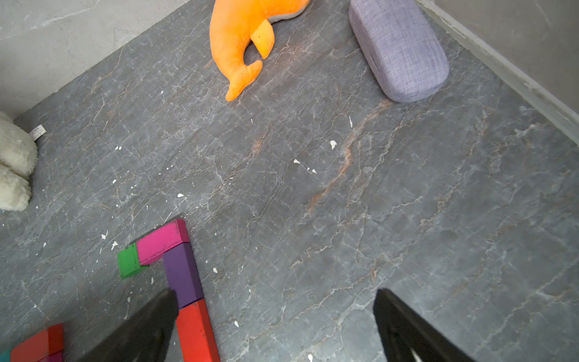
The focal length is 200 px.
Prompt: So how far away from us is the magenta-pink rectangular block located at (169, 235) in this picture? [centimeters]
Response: Around 24.2 cm

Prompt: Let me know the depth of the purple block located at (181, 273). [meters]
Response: Around 0.226 m

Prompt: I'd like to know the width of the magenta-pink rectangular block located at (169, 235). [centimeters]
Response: Around 2.9 cm

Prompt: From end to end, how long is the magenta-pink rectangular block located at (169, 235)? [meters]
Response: Around 0.064 m

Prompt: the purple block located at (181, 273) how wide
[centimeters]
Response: Around 3.4 cm

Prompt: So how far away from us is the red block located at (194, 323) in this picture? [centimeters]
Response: Around 21.0 cm

